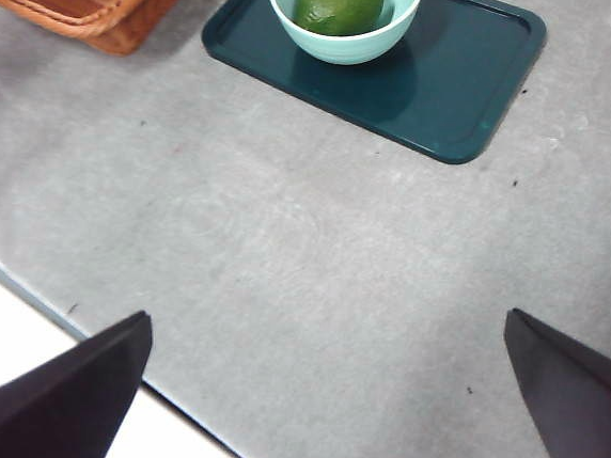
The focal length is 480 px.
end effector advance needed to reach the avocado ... 297 mm.
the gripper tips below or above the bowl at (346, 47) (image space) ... Below.
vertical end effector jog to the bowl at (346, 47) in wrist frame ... Up: 56 mm.
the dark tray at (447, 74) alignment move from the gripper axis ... Right: 97 mm and up: 33 mm.
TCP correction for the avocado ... Right: 9 mm and up: 88 mm.
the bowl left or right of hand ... Right.
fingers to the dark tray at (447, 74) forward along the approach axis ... 304 mm.
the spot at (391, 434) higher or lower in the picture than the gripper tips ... Lower.
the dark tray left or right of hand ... Right.
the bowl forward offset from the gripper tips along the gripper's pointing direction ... 269 mm.
